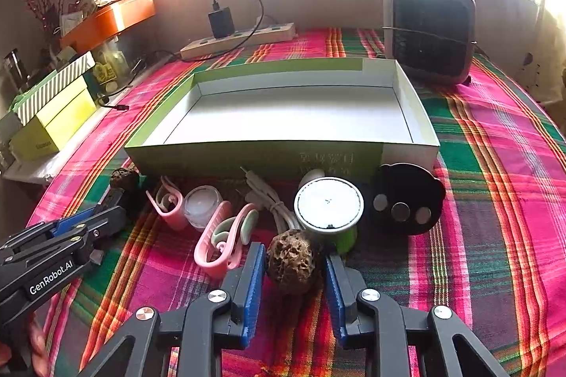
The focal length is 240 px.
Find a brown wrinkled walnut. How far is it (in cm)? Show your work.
Location: (293, 269)
Edges: (268, 262), (314, 262)
Span in pixels = 314 - 268 = 46 px
True span ≈ 2.1 cm
Depth = focal length · true span / span in pixels = 240 · 2.1 / 46 = 11.0 cm
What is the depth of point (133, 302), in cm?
12.3
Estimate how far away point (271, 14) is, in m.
0.47
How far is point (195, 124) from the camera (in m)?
0.24
